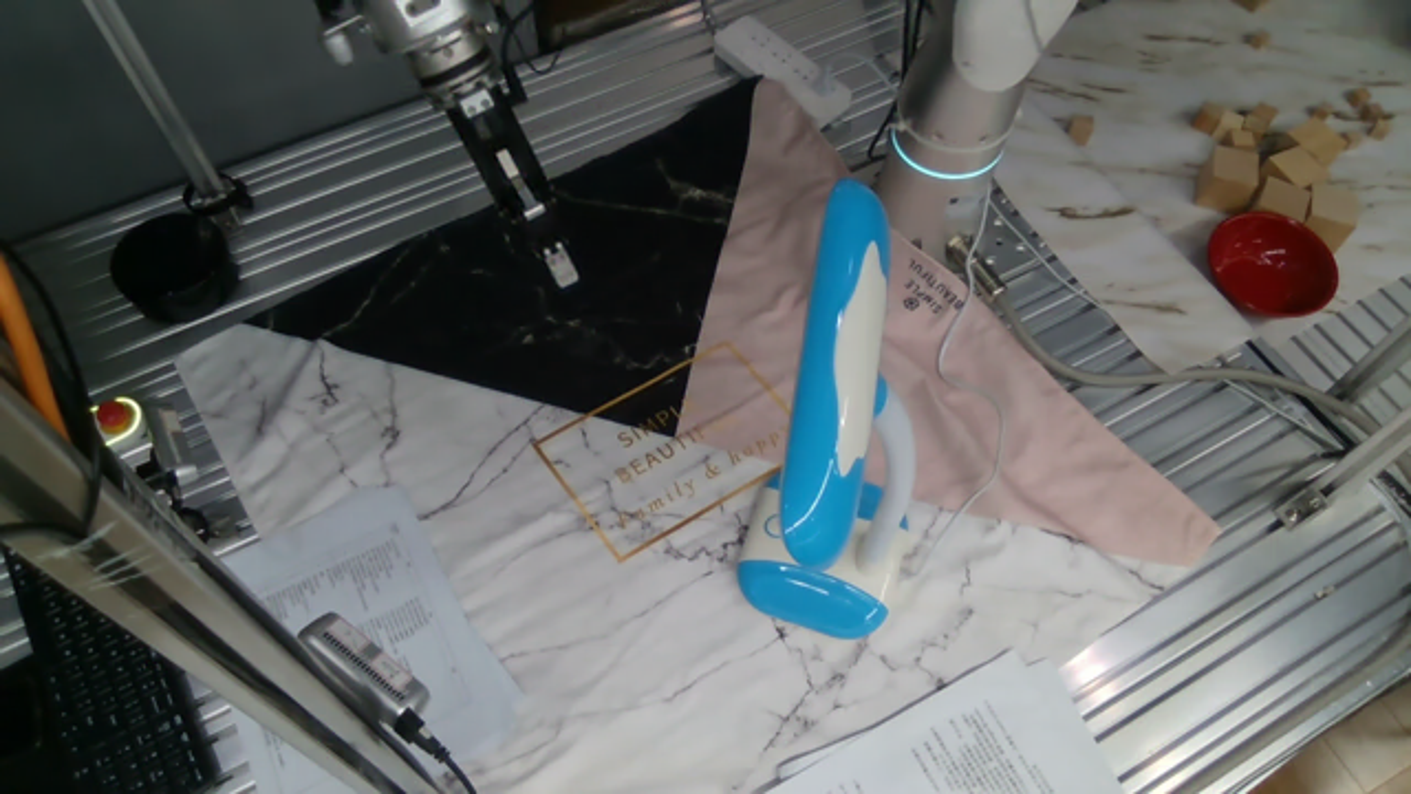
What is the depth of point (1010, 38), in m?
0.939
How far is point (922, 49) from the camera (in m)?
1.022
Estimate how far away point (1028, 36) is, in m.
0.943
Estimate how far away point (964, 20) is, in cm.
91.9
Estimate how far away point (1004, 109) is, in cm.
103.3
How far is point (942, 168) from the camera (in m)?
1.098
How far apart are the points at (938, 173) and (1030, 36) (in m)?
0.191
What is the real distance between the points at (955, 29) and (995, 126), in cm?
14.5
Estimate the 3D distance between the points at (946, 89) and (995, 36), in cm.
8.6
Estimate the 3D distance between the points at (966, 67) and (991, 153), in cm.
14.2
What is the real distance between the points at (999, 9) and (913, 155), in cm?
21.8
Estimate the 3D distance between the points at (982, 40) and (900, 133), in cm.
18.1
